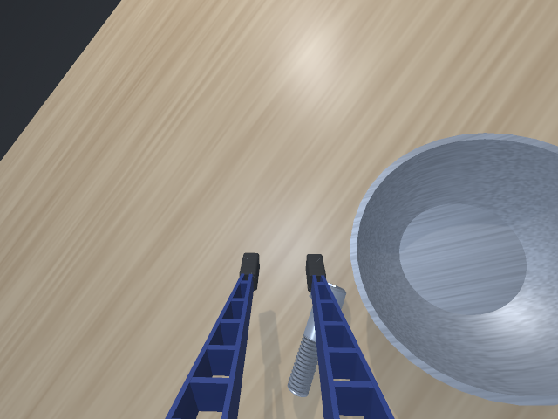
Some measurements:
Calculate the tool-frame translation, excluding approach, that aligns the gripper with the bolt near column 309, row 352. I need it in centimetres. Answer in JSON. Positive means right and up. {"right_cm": 1.4, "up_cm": -3.5}
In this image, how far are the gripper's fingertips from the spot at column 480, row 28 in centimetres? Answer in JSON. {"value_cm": 18.8}
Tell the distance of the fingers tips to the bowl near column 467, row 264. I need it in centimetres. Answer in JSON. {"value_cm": 9.5}
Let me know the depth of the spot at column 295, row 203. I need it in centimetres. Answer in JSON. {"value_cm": 16.7}
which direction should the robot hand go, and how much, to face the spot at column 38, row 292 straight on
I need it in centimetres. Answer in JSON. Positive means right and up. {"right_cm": -20.3, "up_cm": -7.0}
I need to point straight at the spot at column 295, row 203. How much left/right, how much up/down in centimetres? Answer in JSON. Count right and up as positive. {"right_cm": 0.8, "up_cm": 1.5}
